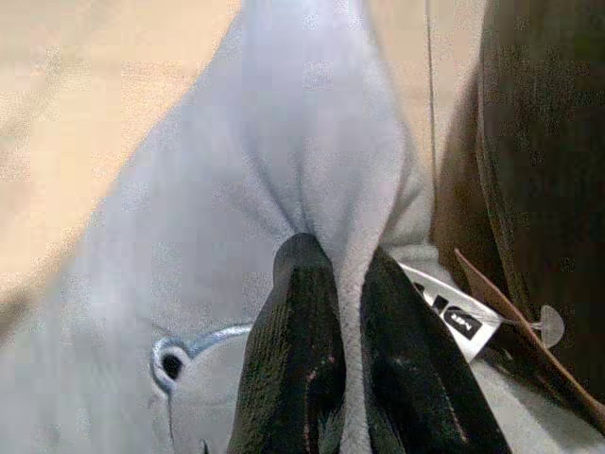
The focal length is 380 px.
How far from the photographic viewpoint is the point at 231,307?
11.3 centimetres

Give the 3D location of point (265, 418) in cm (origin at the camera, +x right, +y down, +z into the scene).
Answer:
(-0.5, 2.8, 5.5)

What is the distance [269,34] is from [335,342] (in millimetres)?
98

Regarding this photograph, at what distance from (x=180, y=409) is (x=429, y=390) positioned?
0.268 ft

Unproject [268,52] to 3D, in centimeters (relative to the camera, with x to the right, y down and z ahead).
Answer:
(-1.0, -5.2, 11.9)

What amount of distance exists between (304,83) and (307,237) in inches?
1.79

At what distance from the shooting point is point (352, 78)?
0.103 m

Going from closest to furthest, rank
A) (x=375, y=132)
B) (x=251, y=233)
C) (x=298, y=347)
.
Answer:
(x=298, y=347) < (x=375, y=132) < (x=251, y=233)

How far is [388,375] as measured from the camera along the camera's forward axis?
60mm

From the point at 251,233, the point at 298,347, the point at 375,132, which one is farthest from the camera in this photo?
the point at 251,233

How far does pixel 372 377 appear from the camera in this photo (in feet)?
0.205

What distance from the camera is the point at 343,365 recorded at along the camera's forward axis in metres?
0.064

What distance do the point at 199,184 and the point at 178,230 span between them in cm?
1.7

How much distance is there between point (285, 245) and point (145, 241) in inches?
2.56

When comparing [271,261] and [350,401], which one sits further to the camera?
[271,261]

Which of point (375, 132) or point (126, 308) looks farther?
point (126, 308)

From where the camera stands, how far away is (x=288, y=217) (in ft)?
0.353

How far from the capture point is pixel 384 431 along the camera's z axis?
0.060 metres

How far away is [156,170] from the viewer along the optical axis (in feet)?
0.448

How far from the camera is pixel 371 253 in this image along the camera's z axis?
0.075 meters

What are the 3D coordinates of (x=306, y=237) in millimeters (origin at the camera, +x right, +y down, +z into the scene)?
(1, 4, 94)

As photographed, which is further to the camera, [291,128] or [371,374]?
[291,128]

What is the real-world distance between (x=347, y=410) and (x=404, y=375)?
0.52 inches
